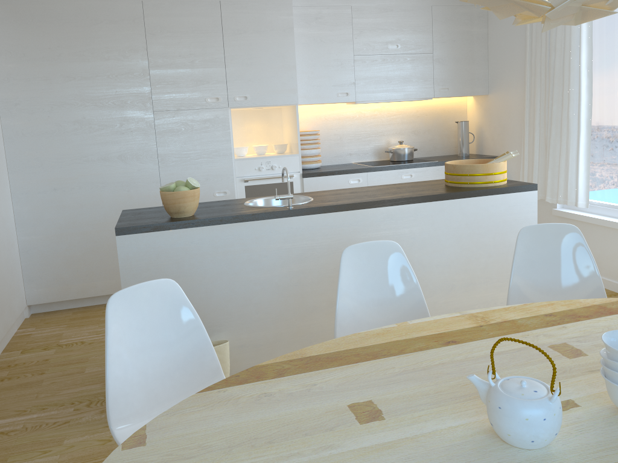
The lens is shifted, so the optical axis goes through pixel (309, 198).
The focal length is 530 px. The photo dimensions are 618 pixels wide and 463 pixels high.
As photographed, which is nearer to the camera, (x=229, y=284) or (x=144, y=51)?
(x=229, y=284)

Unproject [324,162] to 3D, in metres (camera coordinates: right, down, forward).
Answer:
(0.16, -0.35, 5.33)

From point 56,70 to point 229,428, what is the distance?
3635 millimetres

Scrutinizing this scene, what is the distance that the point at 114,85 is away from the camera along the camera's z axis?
13.7ft

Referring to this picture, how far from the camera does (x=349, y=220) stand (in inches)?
114

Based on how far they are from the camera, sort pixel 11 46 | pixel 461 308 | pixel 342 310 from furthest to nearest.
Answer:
pixel 11 46 → pixel 461 308 → pixel 342 310

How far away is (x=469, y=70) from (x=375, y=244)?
3562 millimetres

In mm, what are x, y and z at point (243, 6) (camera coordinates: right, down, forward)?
(-534, -1558, 4355)

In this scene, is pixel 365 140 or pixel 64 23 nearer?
pixel 64 23

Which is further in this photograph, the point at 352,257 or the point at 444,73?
the point at 444,73

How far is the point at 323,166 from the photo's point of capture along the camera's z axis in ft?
17.1

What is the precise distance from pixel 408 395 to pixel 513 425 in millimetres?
302

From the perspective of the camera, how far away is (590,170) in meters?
4.25

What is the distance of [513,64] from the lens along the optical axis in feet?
16.0

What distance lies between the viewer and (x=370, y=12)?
4860 millimetres

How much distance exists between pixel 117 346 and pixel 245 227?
114cm

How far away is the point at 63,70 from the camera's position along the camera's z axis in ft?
13.3

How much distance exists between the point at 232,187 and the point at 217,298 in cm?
187

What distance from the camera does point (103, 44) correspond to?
411 cm

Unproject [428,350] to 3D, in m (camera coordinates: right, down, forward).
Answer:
(0.35, 0.44, 1.55)

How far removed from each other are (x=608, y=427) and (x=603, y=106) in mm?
3547

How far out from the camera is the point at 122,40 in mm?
4139

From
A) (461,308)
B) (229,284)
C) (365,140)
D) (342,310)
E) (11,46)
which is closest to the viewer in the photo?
(342,310)
